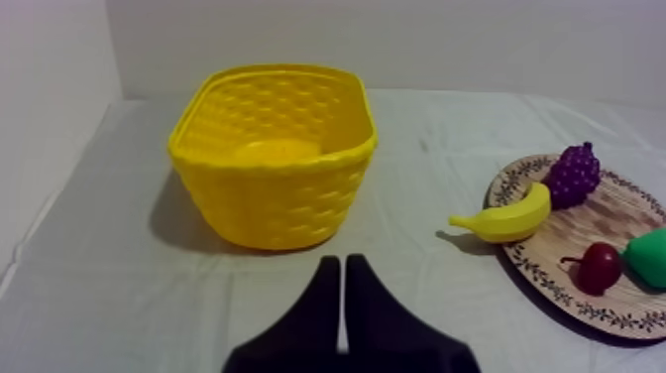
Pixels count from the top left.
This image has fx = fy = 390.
Input: To drag the banana away from the centre of the photo, which way should it be pulled, left or right?
[A] left
[B] right
Output: B
Input: Which way, right or left, should the cloth at (x=135, y=297) be pushed, as seen from the camera, to bring it to the middle of the picture?
[A] right
[B] left
Output: A
Input: In normalised coordinates running from -1 at the right edge to +1 at the left edge, is the wooden board at (x=620, y=212)'s horizontal coordinate positive or negative?
[A] negative
[B] positive
Output: A
